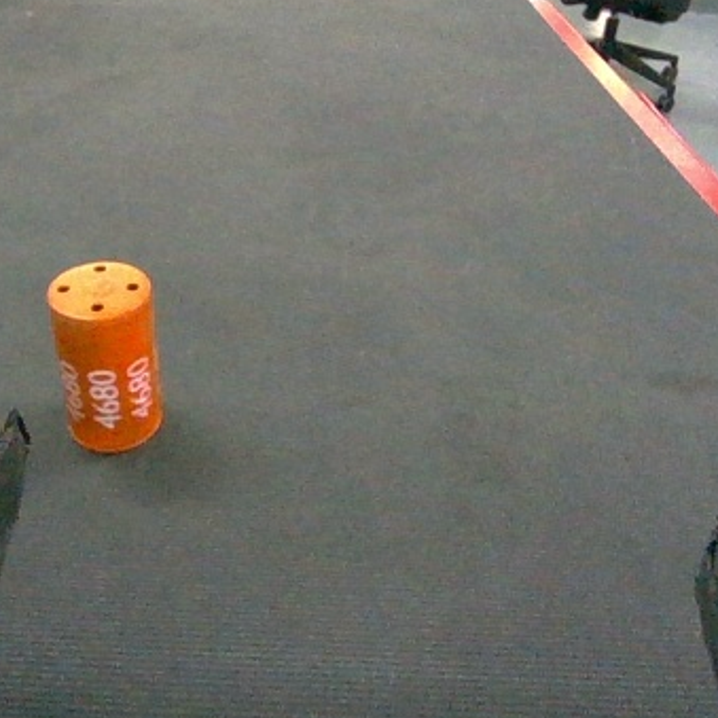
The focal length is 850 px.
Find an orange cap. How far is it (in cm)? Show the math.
Location: (106, 361)
Endpoints: (94, 261), (124, 451)
Size in pixels = sqrt((124 - 94)**2 + (451 - 261)**2) = 192 px
Actual size ~ 9.1 cm
Depth = focal length * actual size / size in pixels = 850 * 9.1 / 192 = 40.3 cm
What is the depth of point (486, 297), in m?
0.531
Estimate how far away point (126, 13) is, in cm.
106.1
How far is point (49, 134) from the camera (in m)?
0.734
